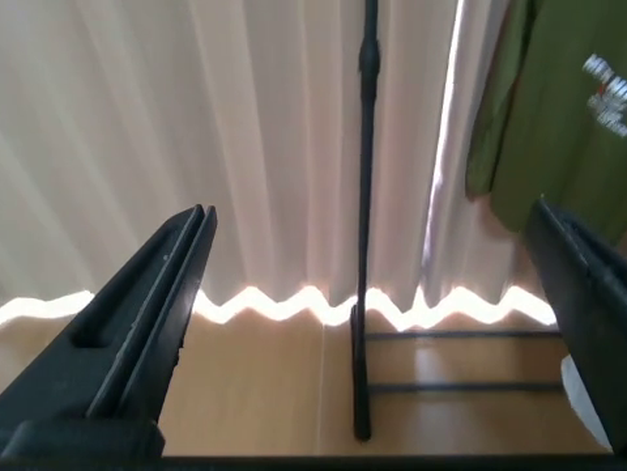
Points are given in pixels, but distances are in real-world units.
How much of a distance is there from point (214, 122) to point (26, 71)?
14.94 inches

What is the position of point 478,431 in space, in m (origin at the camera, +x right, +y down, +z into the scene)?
(0.408, 0.484, 1.030)

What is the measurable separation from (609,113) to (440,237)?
49.7cm

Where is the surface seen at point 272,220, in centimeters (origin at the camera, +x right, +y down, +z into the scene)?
(-10.5, -3.9, 107.7)

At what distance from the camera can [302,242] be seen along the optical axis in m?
1.176

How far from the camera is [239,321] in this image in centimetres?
132.5

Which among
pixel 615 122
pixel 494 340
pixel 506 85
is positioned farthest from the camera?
pixel 494 340

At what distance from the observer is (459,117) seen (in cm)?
86.9

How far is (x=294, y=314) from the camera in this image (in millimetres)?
1324

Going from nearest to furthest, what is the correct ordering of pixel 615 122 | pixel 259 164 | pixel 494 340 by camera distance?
1. pixel 615 122
2. pixel 259 164
3. pixel 494 340

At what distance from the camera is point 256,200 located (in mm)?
1055

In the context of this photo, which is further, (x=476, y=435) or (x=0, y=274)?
(x=0, y=274)

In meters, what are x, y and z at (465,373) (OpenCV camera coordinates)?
(0.413, 0.376, 1.140)

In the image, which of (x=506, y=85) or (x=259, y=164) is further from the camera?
(x=259, y=164)

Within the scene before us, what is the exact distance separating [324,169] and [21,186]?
2.504ft

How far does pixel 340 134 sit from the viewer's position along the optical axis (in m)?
0.920

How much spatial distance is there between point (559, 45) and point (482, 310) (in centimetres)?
79.9

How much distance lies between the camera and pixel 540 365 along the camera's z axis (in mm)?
1138

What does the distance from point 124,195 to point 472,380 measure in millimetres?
1024

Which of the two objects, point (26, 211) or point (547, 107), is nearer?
point (547, 107)

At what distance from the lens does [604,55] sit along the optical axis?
63.2cm

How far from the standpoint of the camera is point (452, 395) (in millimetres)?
1100

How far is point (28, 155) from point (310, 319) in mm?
845
